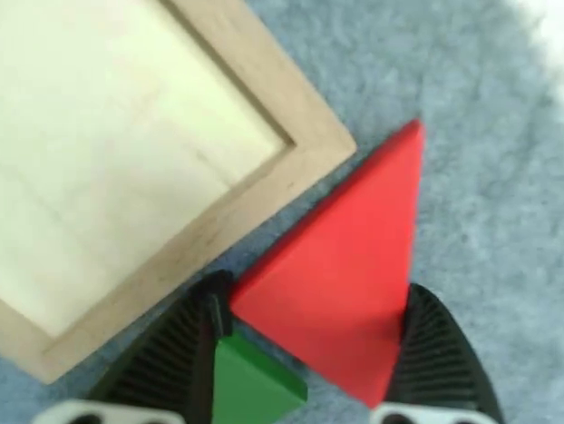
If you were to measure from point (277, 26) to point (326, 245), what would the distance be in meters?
0.045

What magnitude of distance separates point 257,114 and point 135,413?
0.059m

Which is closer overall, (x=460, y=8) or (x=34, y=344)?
(x=460, y=8)

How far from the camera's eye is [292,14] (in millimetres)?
76

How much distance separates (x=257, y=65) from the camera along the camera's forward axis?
7.7cm

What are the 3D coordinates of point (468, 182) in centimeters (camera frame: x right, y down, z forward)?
(4.0, -0.6, 8.7)

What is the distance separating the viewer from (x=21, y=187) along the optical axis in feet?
0.322

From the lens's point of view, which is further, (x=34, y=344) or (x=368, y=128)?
(x=34, y=344)

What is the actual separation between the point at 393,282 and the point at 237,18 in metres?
0.063

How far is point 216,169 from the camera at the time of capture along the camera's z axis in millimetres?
90

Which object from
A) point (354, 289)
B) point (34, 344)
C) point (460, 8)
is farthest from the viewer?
point (34, 344)

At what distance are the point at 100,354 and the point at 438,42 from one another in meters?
0.123

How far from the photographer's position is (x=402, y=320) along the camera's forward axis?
0.098 meters

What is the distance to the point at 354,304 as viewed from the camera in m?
0.096

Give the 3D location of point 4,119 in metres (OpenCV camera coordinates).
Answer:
(-0.061, -0.020, 0.090)

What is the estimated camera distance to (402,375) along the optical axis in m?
0.084

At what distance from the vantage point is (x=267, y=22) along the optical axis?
7.7 cm

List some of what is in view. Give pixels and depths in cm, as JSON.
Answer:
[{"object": "red triangle", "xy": [337, 257], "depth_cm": 8.9}]
